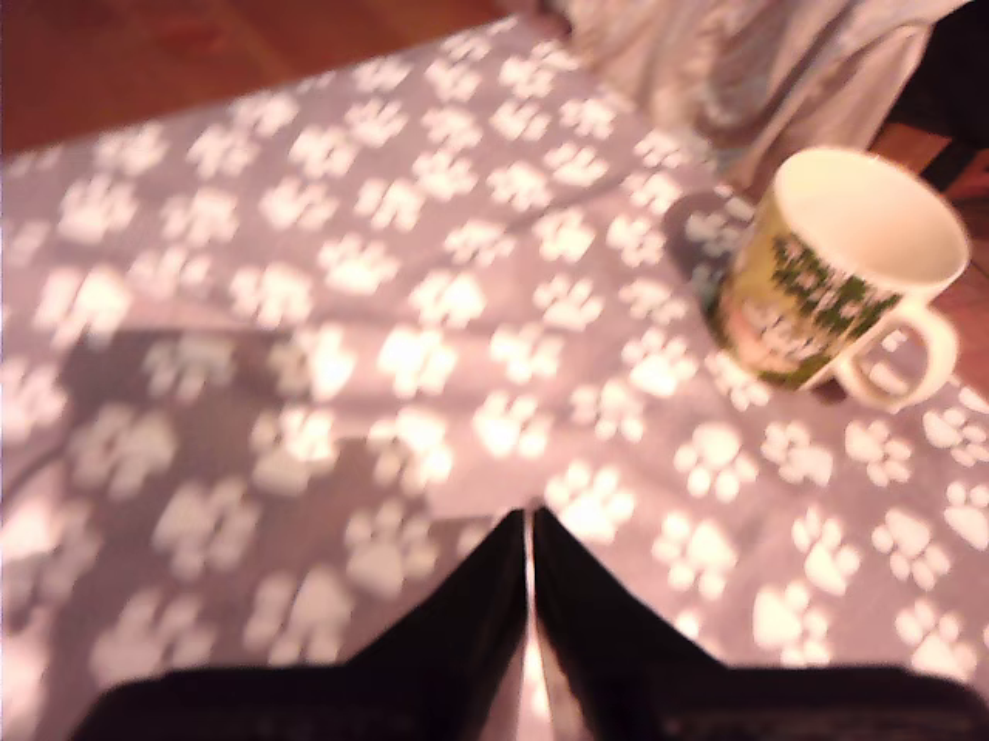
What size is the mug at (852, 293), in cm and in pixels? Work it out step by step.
True size ~ 10.3 cm
Edges: (807, 388), (911, 172)
Apparent size = sqrt((911 - 807)**2 + (388 - 172)**2) = 240 px
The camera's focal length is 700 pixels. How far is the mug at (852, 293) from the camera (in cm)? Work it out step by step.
Depth = focal length * true size / apparent size = 700 * 10.3 / 240 = 30.0 cm
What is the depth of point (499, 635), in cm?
8.7
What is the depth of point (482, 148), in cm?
38.4
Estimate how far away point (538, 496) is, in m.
0.269
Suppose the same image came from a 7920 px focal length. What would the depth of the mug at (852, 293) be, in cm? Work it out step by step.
Depth = focal length * true size / apparent size = 7920 * 10.3 / 240 = 339.9 cm
